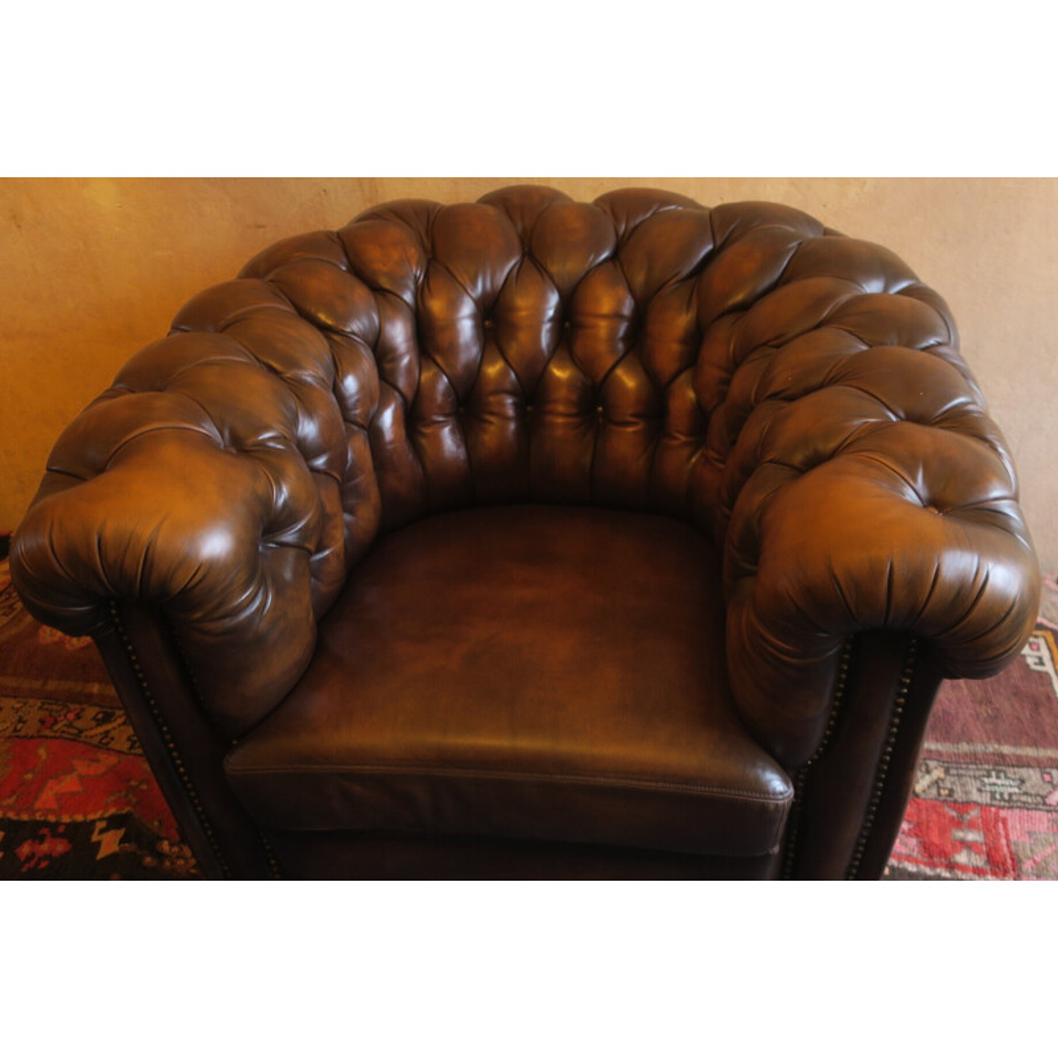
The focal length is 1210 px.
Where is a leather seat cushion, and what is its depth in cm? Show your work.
Pixel: (523, 693)
Opposite edges: (233, 749), (725, 685)
Size in pixels = √((725 − 233)² + (749 − 685)²) = 496 px
Actual size ≈ 45.8 cm
Depth = focal length × actual size ÷ size in pixels = 1210 × 45.8 ÷ 496 = 111.7 cm
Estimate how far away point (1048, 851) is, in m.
1.29
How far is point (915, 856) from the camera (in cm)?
130.2
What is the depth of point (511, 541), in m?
1.34
